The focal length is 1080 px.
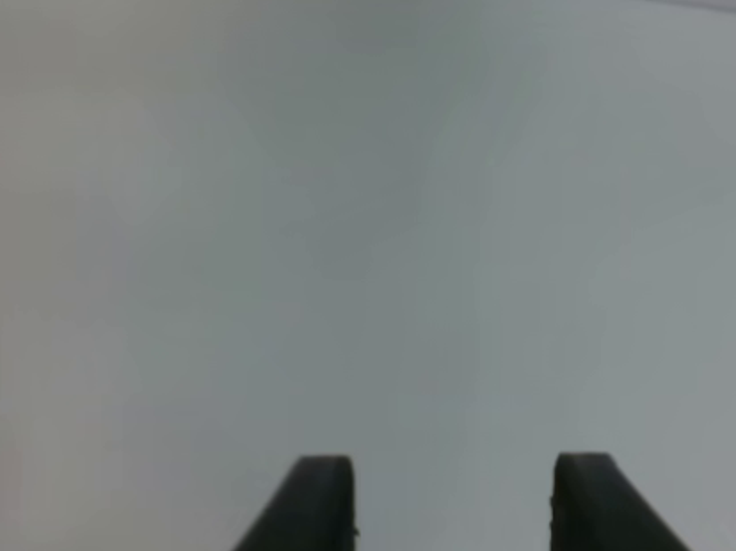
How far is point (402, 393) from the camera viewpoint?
0.484 metres

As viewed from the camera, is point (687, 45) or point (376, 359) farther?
point (687, 45)

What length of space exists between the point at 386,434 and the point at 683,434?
13.6 cm

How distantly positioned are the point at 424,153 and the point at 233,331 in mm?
132

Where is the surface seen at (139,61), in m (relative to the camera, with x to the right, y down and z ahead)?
(-0.113, -0.106, 0.542)

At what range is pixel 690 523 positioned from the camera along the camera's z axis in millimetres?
472

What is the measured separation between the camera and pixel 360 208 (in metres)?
0.521

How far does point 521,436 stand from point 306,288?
11.8cm

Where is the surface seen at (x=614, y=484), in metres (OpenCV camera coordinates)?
(0.024, 0.021, 0.107)

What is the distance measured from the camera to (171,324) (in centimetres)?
48.7

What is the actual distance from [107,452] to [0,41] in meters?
0.214

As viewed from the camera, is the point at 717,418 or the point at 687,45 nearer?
the point at 717,418

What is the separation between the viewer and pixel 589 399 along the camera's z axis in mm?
492

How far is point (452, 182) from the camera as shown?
0.532 metres

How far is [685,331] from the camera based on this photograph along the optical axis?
0.511 meters

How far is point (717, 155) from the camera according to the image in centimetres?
55.6

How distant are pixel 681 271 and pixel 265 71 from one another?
0.230 m

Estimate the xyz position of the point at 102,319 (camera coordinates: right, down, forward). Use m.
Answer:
(-0.116, 0.019, 0.485)

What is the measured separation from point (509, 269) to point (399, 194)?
65mm

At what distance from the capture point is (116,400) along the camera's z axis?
1.541ft
